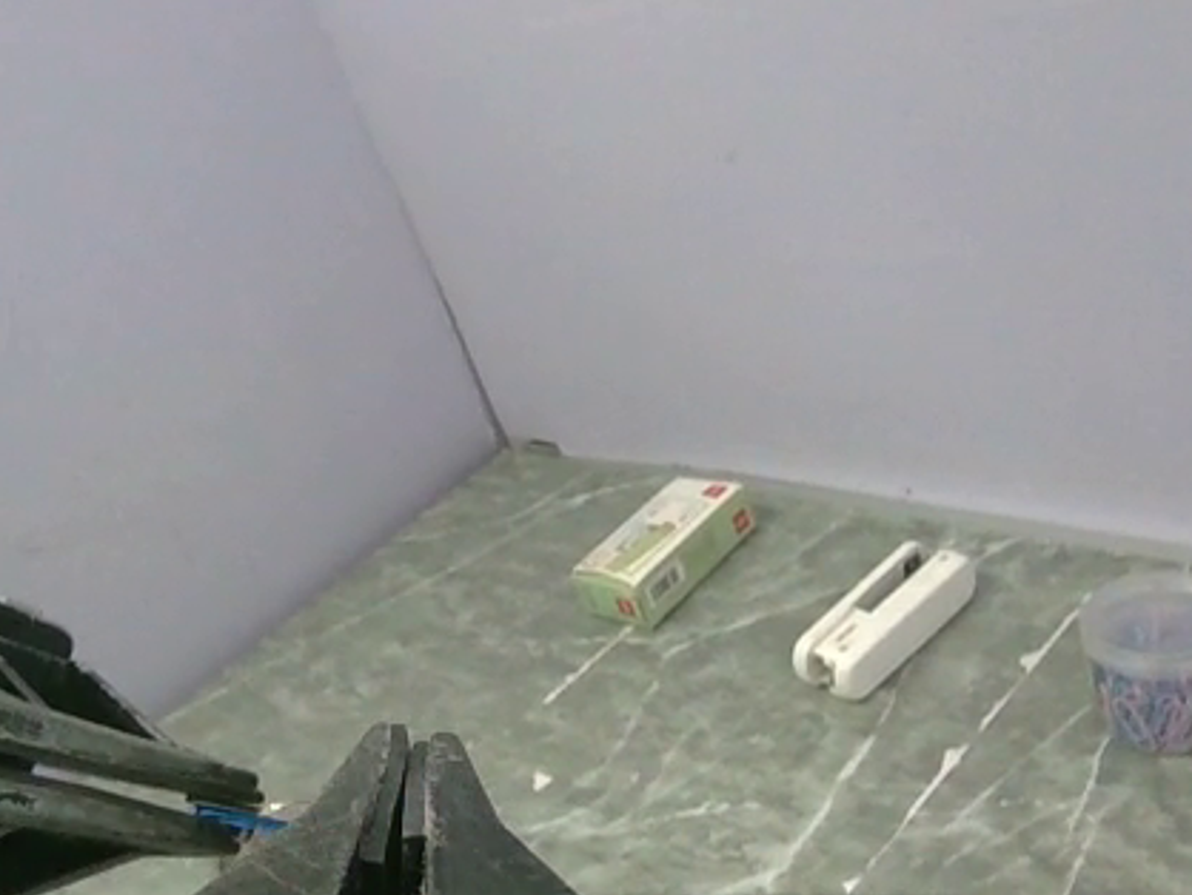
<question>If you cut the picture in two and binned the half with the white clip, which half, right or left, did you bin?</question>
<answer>right</answer>
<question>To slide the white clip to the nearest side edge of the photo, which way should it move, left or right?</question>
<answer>right</answer>
